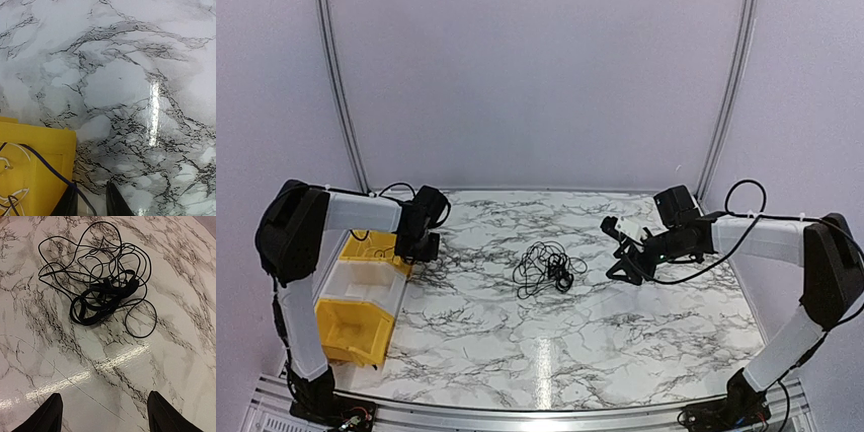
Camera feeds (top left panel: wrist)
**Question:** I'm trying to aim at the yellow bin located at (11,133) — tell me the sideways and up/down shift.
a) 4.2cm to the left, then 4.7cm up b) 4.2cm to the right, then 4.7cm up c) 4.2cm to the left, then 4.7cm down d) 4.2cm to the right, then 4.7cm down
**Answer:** a)

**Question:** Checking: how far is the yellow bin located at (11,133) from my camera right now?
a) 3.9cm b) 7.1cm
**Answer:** b)

